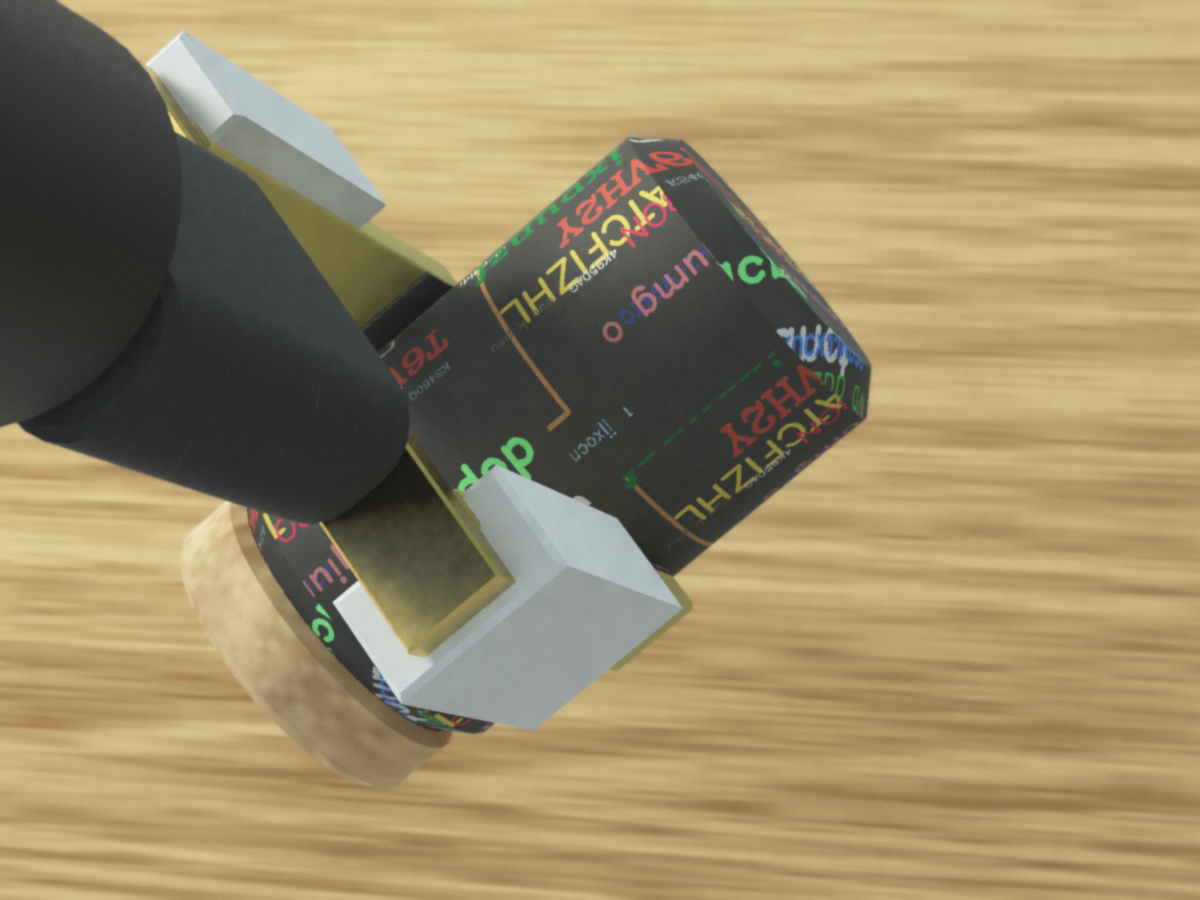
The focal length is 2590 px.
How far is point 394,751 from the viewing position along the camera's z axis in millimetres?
430

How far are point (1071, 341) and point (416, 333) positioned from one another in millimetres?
378

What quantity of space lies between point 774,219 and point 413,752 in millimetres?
369

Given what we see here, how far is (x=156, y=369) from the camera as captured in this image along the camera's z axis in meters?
0.282

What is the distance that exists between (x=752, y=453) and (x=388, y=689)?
7.0cm

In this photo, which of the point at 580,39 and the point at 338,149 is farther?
the point at 580,39

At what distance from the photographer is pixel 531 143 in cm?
78.1

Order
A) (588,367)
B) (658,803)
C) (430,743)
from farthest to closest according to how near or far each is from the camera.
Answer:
1. (658,803)
2. (430,743)
3. (588,367)

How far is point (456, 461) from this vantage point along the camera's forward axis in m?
0.411

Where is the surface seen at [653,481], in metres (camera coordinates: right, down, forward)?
(0.008, 0.005, 0.411)

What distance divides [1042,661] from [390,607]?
1.575ft

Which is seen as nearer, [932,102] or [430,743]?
[430,743]

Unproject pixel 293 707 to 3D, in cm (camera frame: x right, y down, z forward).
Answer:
(-5.0, 4.2, 42.1)

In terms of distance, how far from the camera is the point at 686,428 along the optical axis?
16.04 inches

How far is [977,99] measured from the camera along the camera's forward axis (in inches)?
29.72

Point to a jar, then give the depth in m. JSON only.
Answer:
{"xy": [574, 392], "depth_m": 0.407}

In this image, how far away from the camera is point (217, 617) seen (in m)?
0.423

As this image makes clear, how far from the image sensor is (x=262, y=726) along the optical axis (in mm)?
836
